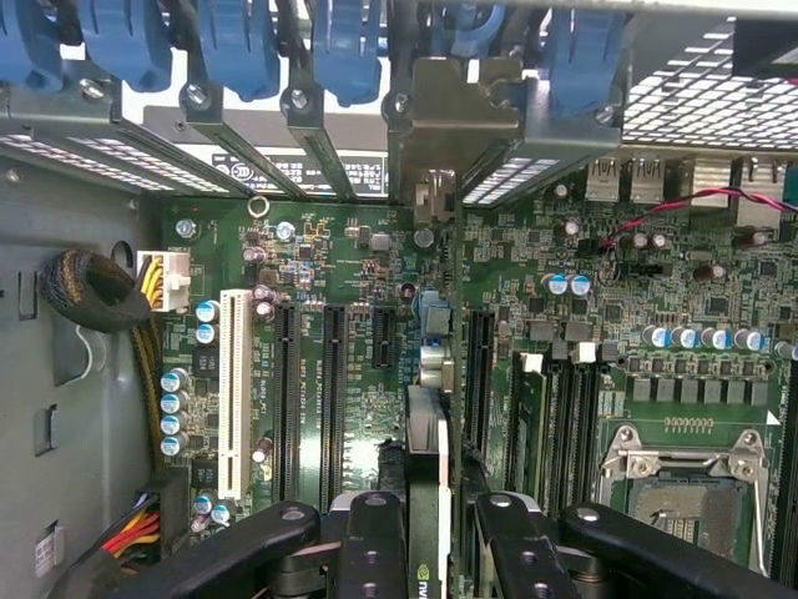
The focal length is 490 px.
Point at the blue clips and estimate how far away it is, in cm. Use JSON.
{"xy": [237, 44], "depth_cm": 8.2}
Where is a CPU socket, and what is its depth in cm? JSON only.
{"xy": [681, 474], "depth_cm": 21.5}
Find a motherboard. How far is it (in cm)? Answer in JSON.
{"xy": [336, 250], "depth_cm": 20.7}
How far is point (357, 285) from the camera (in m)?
0.21
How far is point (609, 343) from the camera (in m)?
0.19
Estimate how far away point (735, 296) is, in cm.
21.1
